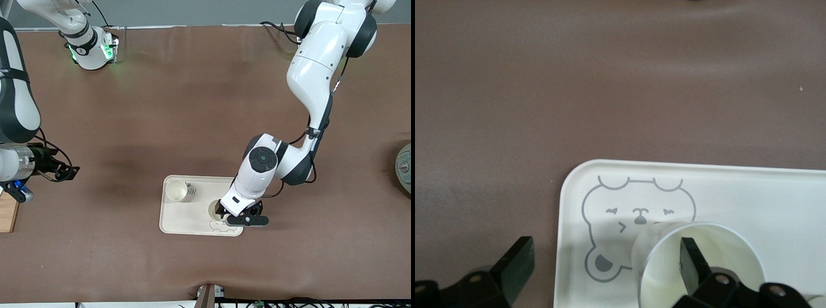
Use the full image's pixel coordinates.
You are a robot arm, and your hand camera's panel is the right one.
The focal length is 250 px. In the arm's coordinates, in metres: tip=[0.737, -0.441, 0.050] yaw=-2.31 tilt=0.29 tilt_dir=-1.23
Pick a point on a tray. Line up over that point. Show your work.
Tray: pixel (775, 192)
Spot straight below the gripper: (602, 239)
Error right in the picture ≈ 0.168 m
Error up in the picture ≈ 0.037 m
Picture right, in the arm's axes = (cos(yaw), sin(yaw)) = (cos(-2.31), sin(-2.31)) = (-0.674, -0.739)
Picture up, in the arm's axes = (-sin(yaw), cos(yaw)) = (0.739, -0.674)
Move = error right × picture right + error up × picture up = 0.168 × (-0.674, -0.739) + 0.037 × (0.739, -0.674) = (-0.086, -0.149) m
Target = tip + move = (0.737, -0.441) + (-0.086, -0.149) = (0.651, -0.590) m
Distance to move = √((-0.086)² + (-0.149)²) = 0.172 m
Lined up to begin with (within 0.02 m)? 0.172 ≥ 0.02, so no
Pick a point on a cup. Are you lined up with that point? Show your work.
Cup: pixel (665, 256)
Spot straight below the gripper: (602, 239)
Error right in the picture ≈ 0.055 m
Error up in the picture ≈ -0.017 m
Picture right, in the arm's axes = (cos(yaw), sin(yaw)) = (cos(-2.31), sin(-2.31)) = (-0.674, -0.739)
Picture up, in the arm's axes = (-sin(yaw), cos(yaw)) = (0.739, -0.674)
Move = error right × picture right + error up × picture up = 0.055 × (-0.674, -0.739) + (-0.017) × (0.739, -0.674) = (-0.050, -0.029) m
Target = tip + move = (0.737, -0.441) + (-0.050, -0.029) = (0.687, -0.470) m
Distance to move = √((-0.050)² + (-0.029)²) = 0.058 m
Lined up (within 0.02 m)? 0.058 ≥ 0.02, so no
